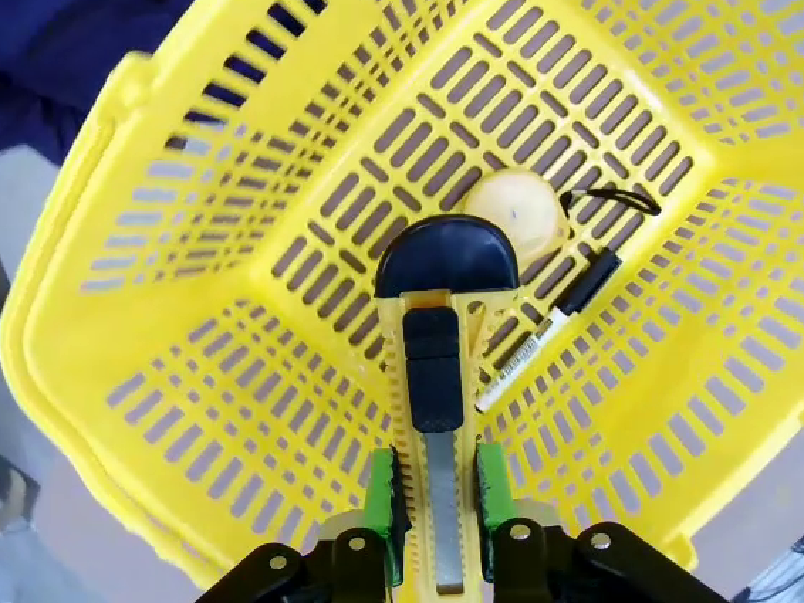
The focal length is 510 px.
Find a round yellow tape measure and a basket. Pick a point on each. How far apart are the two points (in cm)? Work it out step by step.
Round yellow tape measure: at (516, 213), depth ≈ 29.0 cm
Basket: at (164, 263), depth ≈ 23.1 cm
Difference in the image plane ≈ 18.5 cm
Depth difference = 29.0 − 23.1 = 5.9 cm
Total distance = √(difference in the image plane² + depth difference²) = √(18.5² + 5.9²) = 19.4 cm
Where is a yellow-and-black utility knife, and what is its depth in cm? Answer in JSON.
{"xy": [433, 362], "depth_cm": 12.4}
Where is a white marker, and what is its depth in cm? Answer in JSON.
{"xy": [547, 331], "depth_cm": 32.1}
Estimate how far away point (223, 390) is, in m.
0.253
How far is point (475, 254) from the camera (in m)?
0.120
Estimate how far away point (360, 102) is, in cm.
27.5
